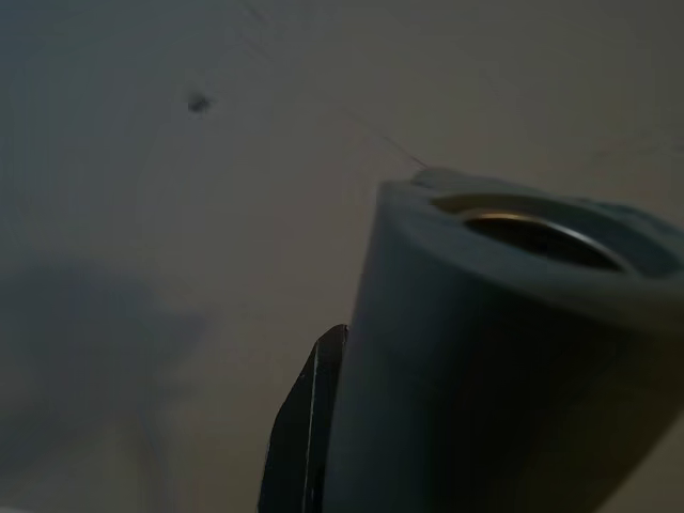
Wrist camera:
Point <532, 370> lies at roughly 0.095 metres from the camera.
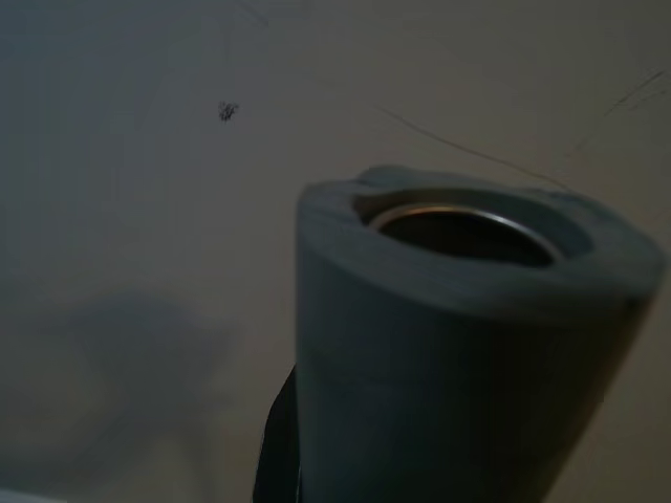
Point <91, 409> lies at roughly 0.376 metres from the camera.
